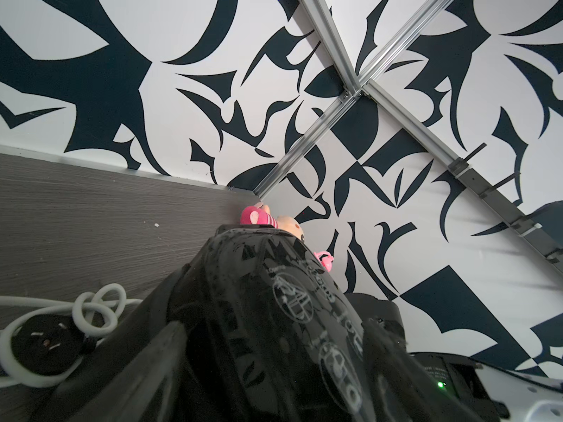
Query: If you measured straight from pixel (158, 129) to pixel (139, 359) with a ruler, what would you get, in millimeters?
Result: Just about 451 millimeters.
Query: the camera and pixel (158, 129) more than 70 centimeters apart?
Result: nope
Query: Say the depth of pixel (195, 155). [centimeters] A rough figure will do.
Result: Roughly 54 centimeters from the viewpoint.
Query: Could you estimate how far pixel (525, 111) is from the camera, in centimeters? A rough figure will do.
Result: Pixel (525, 111) sits about 54 centimeters away.
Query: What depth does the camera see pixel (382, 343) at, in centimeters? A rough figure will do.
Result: Somewhere near 8 centimeters.
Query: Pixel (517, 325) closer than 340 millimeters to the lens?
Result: nope
